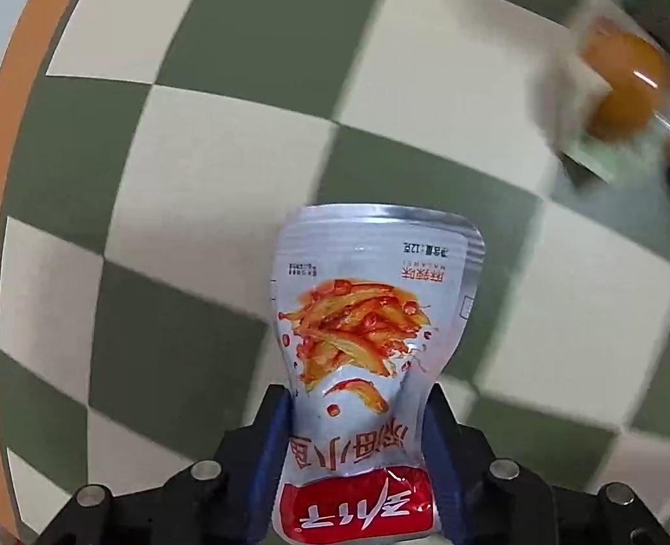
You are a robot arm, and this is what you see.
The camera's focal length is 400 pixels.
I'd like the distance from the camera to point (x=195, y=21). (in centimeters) Approximately 13.5cm.
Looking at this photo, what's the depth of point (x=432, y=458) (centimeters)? About 8.8cm from the camera.
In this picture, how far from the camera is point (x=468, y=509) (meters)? 0.063m or so.
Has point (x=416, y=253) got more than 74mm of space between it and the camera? yes
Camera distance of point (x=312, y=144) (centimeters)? Roughly 13.2cm.
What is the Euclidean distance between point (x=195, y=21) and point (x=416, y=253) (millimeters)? About 135mm apart.
